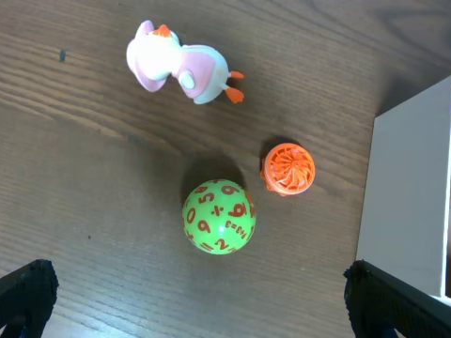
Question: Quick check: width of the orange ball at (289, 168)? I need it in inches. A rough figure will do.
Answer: 2 inches

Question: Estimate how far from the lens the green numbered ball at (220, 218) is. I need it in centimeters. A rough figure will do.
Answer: 24 centimeters

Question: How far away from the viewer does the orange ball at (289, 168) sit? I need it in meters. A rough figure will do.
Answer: 0.30 meters

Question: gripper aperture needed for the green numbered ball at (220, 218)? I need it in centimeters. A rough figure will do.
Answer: 6 centimeters

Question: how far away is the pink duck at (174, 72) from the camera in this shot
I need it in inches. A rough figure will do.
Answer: 12 inches

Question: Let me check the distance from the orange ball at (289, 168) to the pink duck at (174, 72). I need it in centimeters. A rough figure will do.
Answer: 15 centimeters

